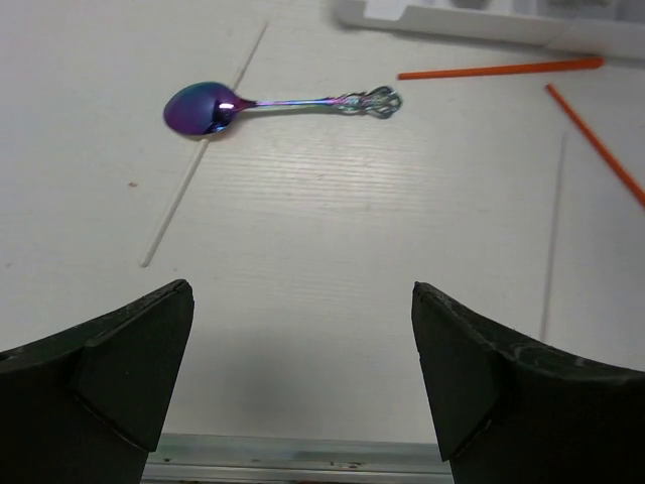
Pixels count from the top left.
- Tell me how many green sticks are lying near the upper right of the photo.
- There are no green sticks there; the two thick sticks near the upper right are orange.
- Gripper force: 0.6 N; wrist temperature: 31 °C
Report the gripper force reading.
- 0.6 N
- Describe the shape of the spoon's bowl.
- The spoon's bowl is a rounded oval.
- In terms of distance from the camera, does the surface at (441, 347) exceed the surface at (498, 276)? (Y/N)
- N.
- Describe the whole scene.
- A shiny purple and blue spoon with an ornate handle lies across a thin white stick on a pale surface. Two orange sticks and another thin pale stick are on the right, with part of a white tray at the top. Two dark gripper fingers reach in from the lower corners.
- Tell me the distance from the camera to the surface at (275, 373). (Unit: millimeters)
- Depth: 338 millimeters.
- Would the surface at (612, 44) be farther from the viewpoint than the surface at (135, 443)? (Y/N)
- Y.
